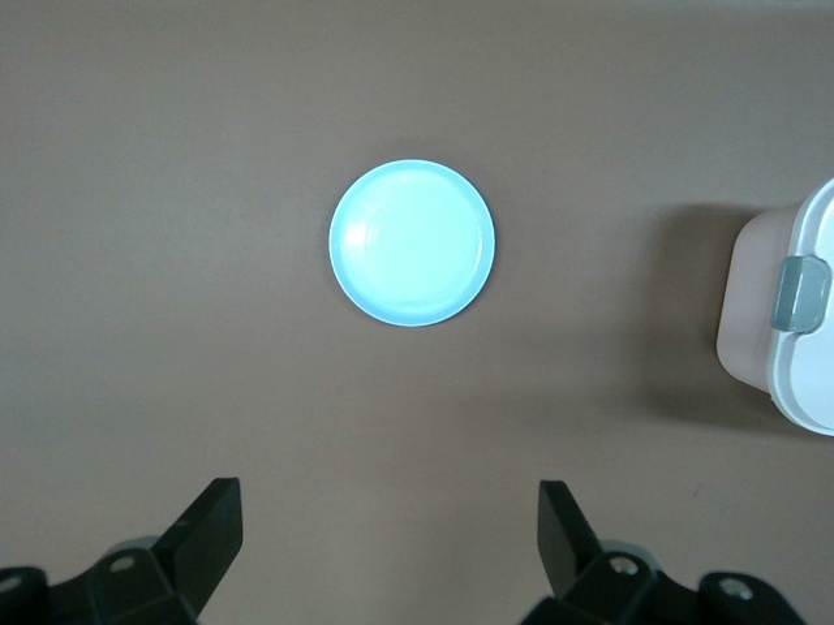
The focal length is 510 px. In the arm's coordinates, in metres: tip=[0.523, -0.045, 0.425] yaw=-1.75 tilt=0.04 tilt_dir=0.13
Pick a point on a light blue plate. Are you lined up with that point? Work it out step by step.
Light blue plate: pixel (412, 233)
Where the gripper would land: (417, 351)
Offset right in the image: about -0.002 m
Offset up in the image: about 0.137 m
Image right, in the arm's axes = (cos(yaw), sin(yaw)) = (cos(-1.75), sin(-1.75)) = (-0.178, -0.984)
Image up, in the arm's axes = (-sin(yaw), cos(yaw)) = (0.984, -0.178)
Move = offset right * image right + offset up * image up = -0.002 * (-0.178, -0.984) + 0.137 * (0.984, -0.178) = (0.135, -0.022) m
New position = tip + move = (0.523, -0.045) + (0.135, -0.022) = (0.658, -0.067) m
Distance to move = sqrt(0.135^2 + (-0.022)^2) = 0.137 m
Lined up (within 0.02 m)? 0.137 >= 0.02, so no
